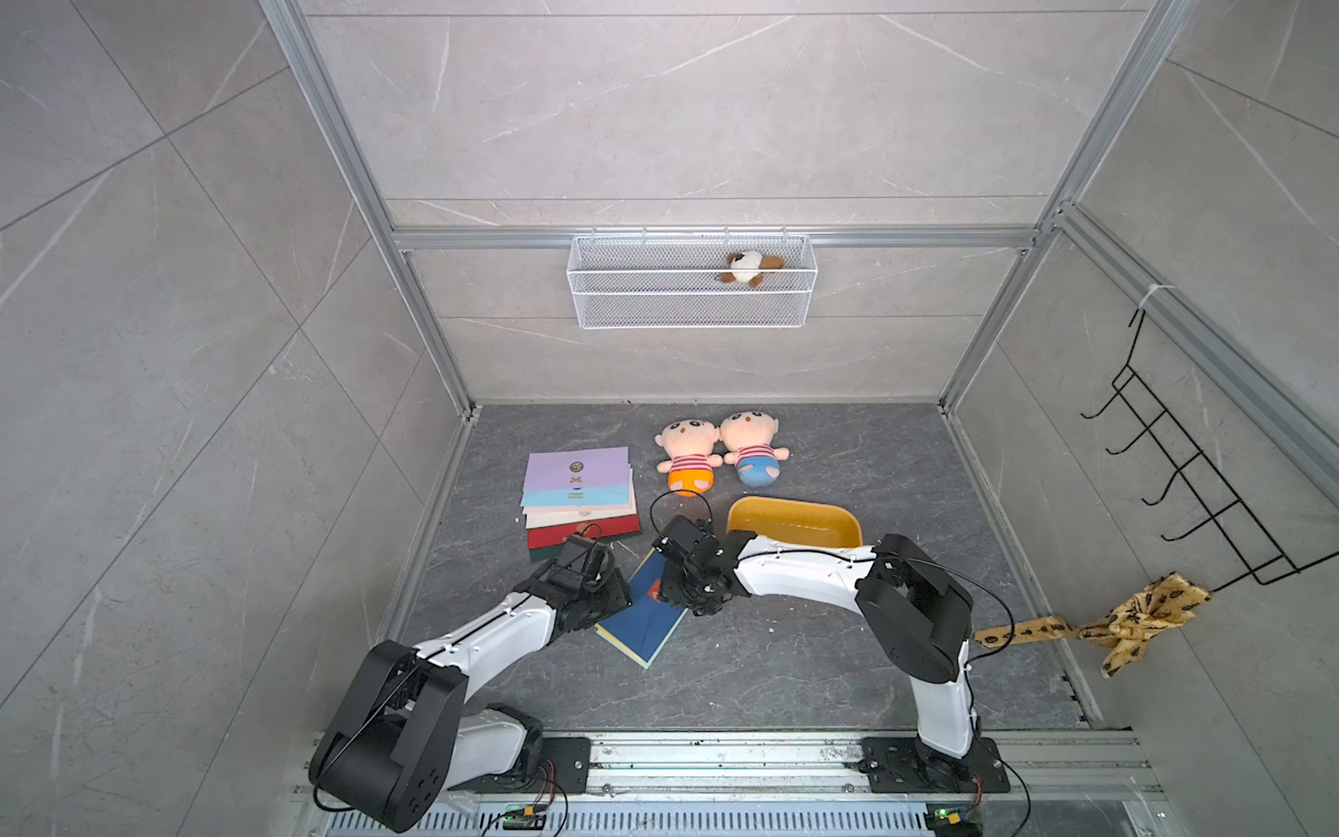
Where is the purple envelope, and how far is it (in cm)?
(588, 466), 110.4 cm
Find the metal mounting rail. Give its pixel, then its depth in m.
(652, 770), 0.759 m
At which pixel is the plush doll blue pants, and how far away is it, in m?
(749, 436), 1.067 m
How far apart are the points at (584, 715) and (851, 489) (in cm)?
66.7
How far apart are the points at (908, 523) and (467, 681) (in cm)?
86.3
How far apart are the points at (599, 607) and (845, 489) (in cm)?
57.8
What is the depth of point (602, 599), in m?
0.787
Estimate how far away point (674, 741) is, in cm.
78.1
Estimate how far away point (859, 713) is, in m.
0.800
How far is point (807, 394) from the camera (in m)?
1.253
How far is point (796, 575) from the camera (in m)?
0.578
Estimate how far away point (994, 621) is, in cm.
89.2
